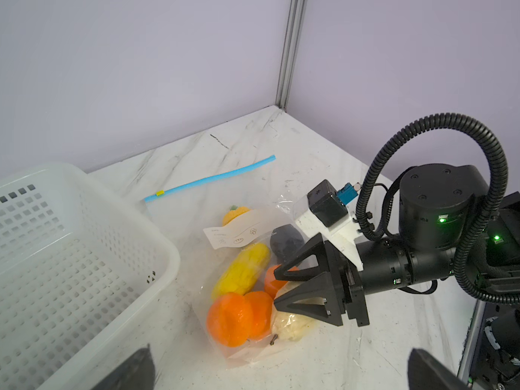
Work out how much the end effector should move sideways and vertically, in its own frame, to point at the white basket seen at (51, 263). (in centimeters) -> left 33.9 cm, down 13.2 cm
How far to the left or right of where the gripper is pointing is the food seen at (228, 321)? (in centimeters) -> left 6.4 cm
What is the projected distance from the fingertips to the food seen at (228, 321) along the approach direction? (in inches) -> approximately 6.5 in
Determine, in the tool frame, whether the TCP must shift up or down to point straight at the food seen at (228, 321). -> down
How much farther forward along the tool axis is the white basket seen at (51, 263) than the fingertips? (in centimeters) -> approximately 24.9 cm
